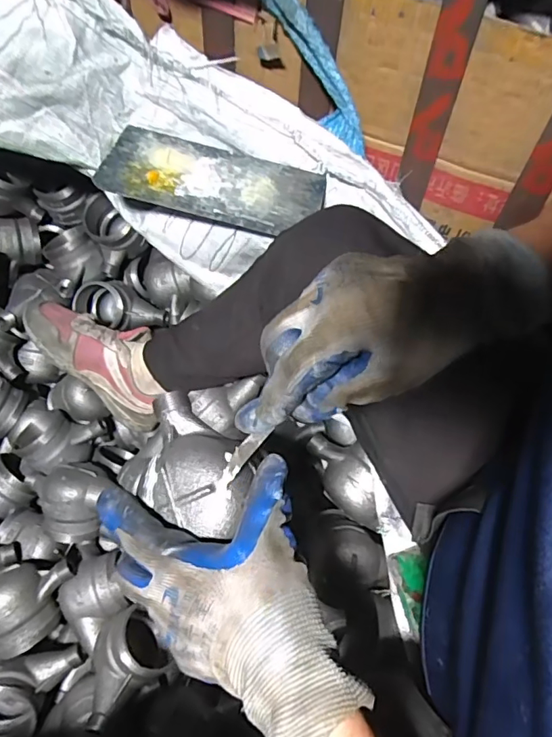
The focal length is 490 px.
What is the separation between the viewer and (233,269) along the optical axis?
596mm

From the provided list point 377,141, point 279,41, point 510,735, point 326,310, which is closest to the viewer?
point 510,735

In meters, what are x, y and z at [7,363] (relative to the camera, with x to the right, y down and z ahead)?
(-0.393, -0.007, 0.725)

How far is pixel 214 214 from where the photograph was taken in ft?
1.687

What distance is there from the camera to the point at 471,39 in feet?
1.564

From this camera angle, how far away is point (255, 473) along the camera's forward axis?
308 mm

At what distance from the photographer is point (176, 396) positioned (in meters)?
0.334

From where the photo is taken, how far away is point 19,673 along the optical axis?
0.543 metres

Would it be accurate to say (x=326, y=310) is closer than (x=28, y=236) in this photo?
Yes

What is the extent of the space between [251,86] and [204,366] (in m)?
0.308

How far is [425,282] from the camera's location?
0.813ft

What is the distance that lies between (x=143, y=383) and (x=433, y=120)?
47.6 cm

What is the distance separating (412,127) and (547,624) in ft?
1.794

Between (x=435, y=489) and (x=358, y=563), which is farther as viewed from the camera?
(x=358, y=563)

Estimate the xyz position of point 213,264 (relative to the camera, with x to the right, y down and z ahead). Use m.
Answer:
(-0.075, -0.125, 0.596)

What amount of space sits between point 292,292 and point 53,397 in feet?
1.452

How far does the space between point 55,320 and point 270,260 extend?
0.348 meters

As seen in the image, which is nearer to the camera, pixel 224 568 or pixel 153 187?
pixel 224 568

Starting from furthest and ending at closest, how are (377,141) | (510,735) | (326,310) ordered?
(377,141), (326,310), (510,735)

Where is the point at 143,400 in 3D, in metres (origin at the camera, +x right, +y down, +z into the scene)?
(-0.182, 0.044, 0.677)

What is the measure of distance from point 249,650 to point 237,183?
1.516 ft

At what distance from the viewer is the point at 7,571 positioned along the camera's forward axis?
22.60 inches

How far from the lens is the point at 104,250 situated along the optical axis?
736 millimetres
